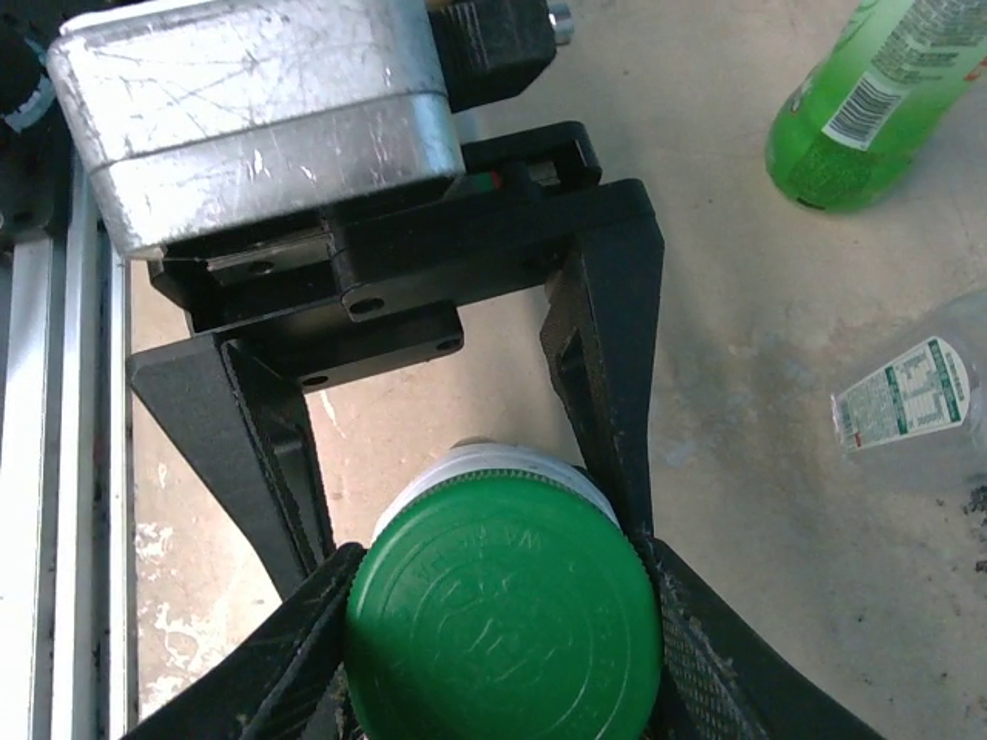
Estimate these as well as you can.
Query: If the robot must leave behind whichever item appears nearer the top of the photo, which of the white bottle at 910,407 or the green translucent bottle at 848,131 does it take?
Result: The white bottle
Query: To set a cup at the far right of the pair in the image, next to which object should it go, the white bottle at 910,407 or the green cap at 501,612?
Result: The white bottle
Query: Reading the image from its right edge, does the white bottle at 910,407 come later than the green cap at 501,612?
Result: No
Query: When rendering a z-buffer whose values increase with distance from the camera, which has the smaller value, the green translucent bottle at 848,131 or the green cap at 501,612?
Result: The green cap
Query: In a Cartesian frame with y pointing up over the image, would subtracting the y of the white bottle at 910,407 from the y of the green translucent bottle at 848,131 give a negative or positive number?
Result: Positive
